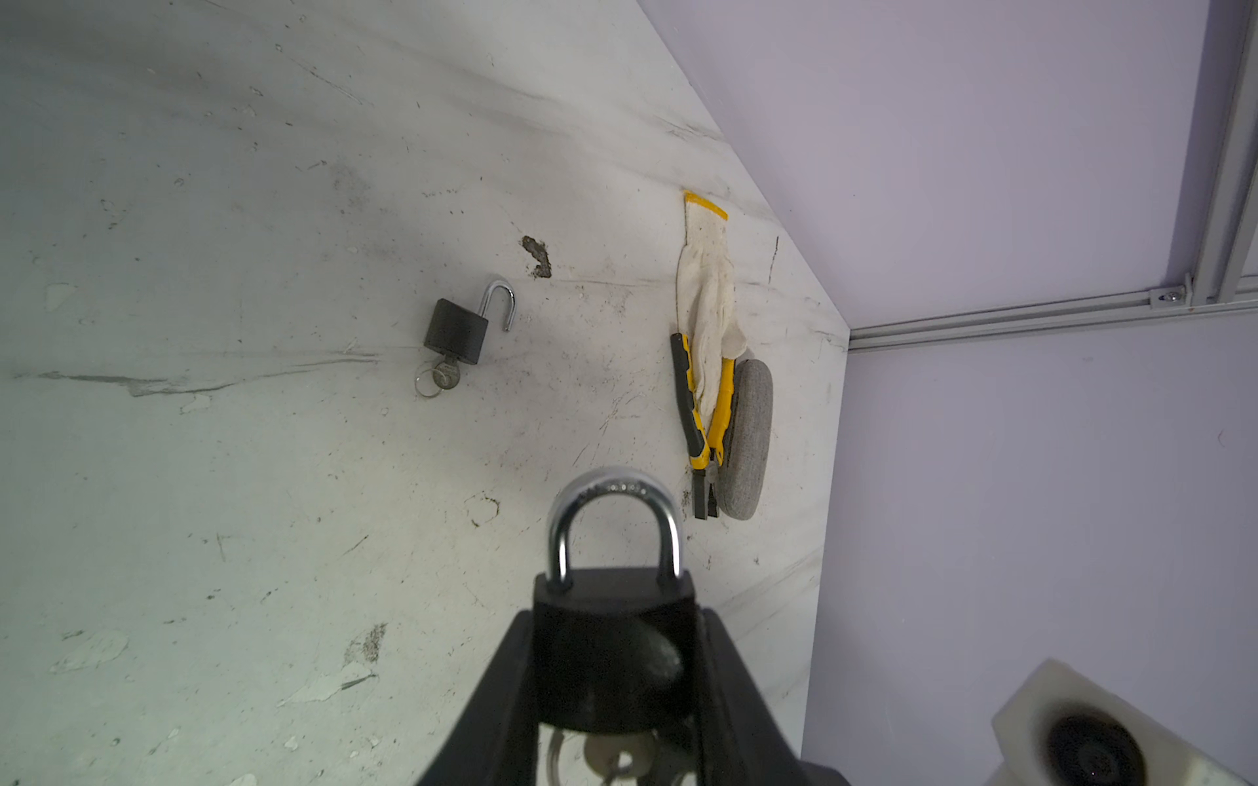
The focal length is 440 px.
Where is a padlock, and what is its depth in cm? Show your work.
Position in the image: (613, 617)
Edges: (533, 599), (694, 602)
Apparent size = √((694 − 533)² + (602 − 599)²) = 161 px
True size ≈ 3.1 cm
Depth = focal length × true size ÷ apparent size = 440 × 3.1 ÷ 161 = 8.5 cm
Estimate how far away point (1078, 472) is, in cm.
55.6
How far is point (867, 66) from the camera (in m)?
0.425
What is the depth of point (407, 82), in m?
0.265
